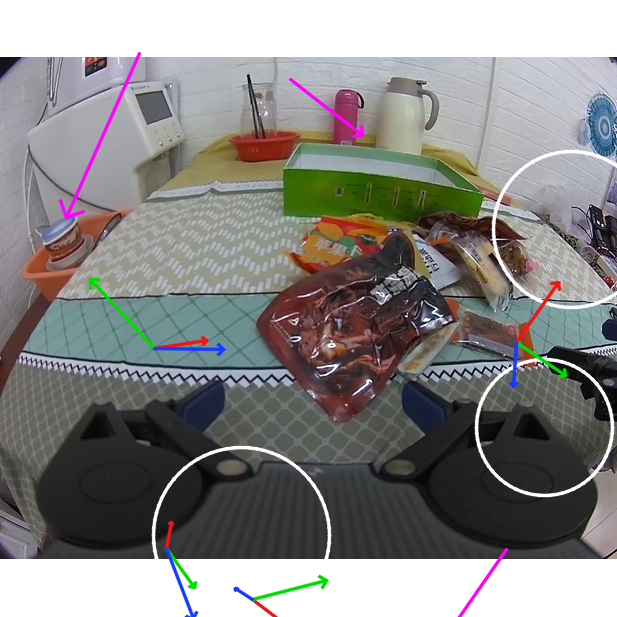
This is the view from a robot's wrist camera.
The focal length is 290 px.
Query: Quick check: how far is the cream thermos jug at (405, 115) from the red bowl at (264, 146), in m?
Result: 0.371 m.
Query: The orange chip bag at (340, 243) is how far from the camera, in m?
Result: 0.259 m.
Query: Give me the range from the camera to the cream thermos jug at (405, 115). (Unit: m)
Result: 0.589 m.
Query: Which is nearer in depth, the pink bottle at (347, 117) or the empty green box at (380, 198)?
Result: The empty green box.
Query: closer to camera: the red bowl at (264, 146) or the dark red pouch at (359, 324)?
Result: The dark red pouch.
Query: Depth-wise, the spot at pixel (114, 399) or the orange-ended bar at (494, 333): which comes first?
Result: The spot at pixel (114, 399).
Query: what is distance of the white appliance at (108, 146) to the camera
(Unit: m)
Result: 0.468 m.
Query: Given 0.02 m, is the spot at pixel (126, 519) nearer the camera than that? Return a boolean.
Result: False
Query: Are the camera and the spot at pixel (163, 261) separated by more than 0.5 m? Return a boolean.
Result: False
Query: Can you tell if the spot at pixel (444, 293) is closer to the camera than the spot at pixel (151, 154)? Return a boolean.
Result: True
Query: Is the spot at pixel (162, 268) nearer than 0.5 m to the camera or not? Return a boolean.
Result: True
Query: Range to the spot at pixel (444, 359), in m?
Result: 0.206 m.
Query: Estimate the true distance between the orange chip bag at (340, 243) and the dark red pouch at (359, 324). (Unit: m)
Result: 0.094 m.
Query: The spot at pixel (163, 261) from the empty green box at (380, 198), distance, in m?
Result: 0.279 m.
